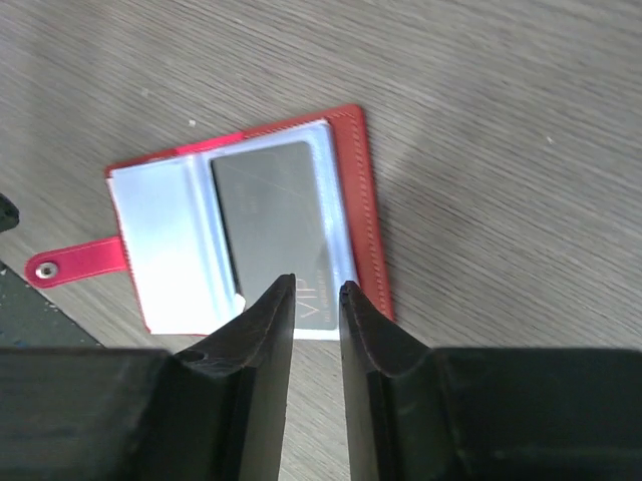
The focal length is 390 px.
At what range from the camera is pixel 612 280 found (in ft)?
0.457

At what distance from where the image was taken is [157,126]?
8.15 inches

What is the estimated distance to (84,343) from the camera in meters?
0.278

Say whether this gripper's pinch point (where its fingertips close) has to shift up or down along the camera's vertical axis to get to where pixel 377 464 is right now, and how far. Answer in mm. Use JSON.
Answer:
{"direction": "down", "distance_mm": 18}

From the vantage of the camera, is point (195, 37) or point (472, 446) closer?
point (472, 446)

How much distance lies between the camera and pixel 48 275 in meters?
0.220

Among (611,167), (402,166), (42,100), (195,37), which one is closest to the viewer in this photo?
(611,167)

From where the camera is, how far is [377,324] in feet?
0.320

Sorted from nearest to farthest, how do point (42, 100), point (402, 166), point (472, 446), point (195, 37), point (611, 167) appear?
point (472, 446), point (611, 167), point (402, 166), point (195, 37), point (42, 100)

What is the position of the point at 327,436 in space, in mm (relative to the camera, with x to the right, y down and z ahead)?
(3, 104, 207)

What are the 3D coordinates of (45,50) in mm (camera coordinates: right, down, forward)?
(-163, -112, 229)

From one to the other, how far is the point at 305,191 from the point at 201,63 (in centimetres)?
8.4

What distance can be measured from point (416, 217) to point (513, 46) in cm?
7.0

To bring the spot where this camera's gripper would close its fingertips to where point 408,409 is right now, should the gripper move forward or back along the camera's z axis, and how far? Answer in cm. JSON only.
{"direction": "back", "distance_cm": 10.5}

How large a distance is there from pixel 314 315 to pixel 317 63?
0.362 feet

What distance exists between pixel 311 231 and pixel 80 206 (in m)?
0.166

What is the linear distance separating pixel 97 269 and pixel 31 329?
122mm

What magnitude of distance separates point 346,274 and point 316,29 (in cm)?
10.3

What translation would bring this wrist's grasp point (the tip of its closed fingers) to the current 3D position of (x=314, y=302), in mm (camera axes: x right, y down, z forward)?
(-1, 10, 30)

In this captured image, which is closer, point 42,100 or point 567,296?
point 567,296

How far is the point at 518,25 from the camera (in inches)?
5.27

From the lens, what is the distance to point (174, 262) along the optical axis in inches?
8.37

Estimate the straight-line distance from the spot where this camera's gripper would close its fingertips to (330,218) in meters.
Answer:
0.033

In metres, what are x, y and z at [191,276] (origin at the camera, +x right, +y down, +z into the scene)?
(-0.070, 0.019, 0.209)

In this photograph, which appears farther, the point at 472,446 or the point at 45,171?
the point at 45,171

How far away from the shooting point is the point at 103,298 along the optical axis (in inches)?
10.15

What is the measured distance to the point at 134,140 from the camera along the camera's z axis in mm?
216
